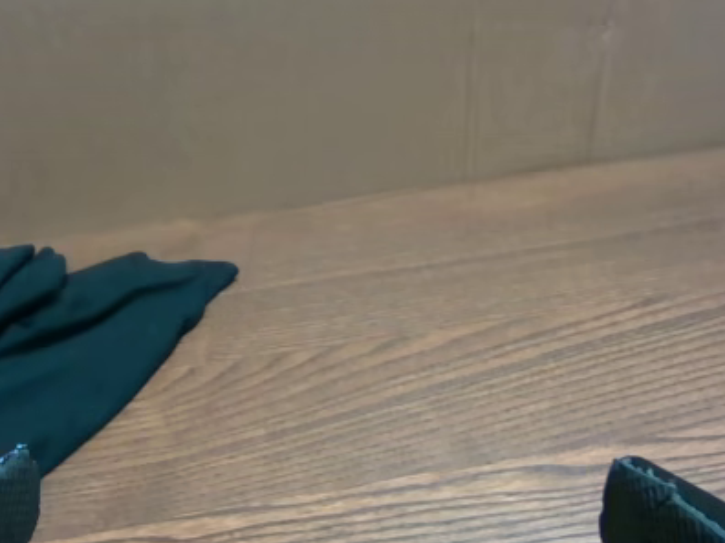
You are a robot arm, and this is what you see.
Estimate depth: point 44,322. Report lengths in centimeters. Estimated at 41.8 cm.
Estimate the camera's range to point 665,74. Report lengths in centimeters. Roughly 64.0 cm.
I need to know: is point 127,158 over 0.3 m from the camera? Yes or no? yes
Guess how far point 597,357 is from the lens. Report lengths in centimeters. Point 597,357 sits about 38.5 cm away.
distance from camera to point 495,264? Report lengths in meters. About 0.495 m.
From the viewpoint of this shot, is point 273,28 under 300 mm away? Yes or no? no
